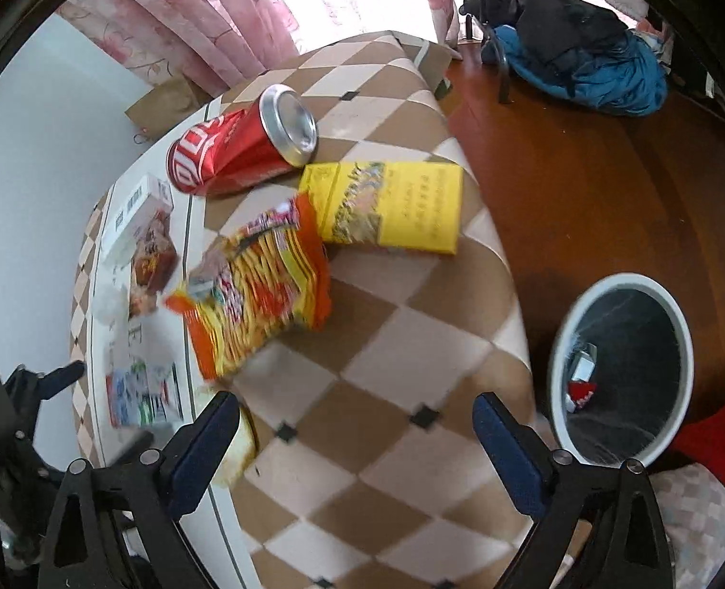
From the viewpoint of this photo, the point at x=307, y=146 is 179 mm away.
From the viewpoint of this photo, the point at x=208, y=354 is 170 mm away.
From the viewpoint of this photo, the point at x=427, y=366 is 143 mm away.
